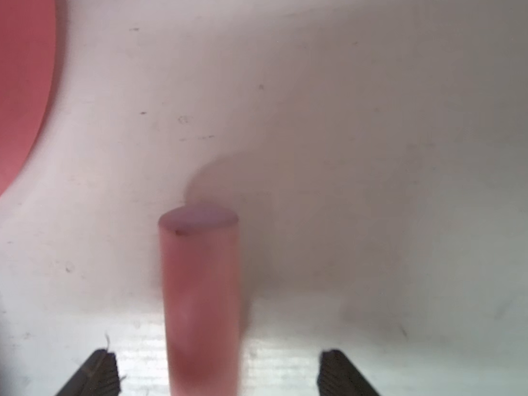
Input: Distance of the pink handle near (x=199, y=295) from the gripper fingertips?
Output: 0.021 m
